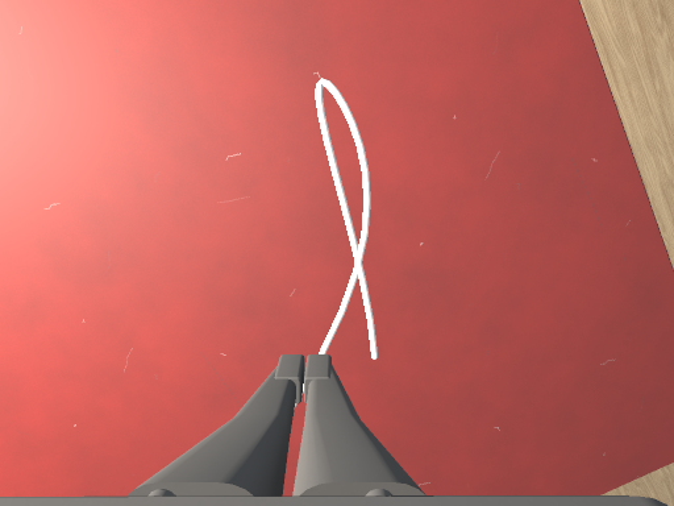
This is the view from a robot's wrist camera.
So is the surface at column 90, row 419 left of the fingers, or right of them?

The surface at column 90, row 419? left.

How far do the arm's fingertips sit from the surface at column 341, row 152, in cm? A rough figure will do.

Something like 12 cm.

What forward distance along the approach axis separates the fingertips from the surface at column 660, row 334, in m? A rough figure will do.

It's 0.10 m.

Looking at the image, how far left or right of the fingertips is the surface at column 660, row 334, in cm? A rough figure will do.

Should be 21 cm right.

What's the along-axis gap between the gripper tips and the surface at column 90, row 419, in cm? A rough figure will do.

9 cm ahead.

